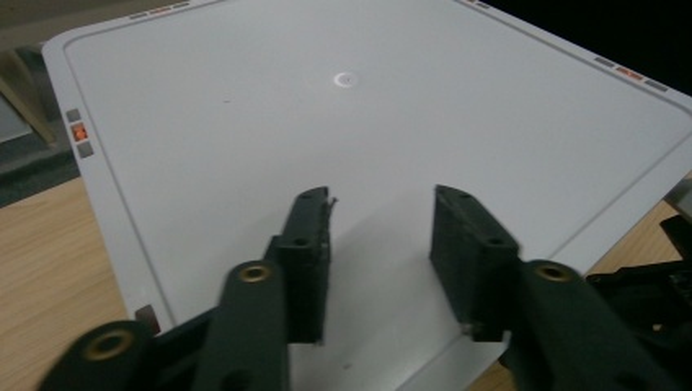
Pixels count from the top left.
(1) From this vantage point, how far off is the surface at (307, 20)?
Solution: 21.6 centimeters.
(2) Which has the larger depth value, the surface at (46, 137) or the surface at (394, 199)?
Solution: The surface at (46, 137).
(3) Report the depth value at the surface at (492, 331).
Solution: 7.5 centimeters.
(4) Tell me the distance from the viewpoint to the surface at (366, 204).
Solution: 12.6 centimeters.
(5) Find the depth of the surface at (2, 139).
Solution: 113.5 centimeters.
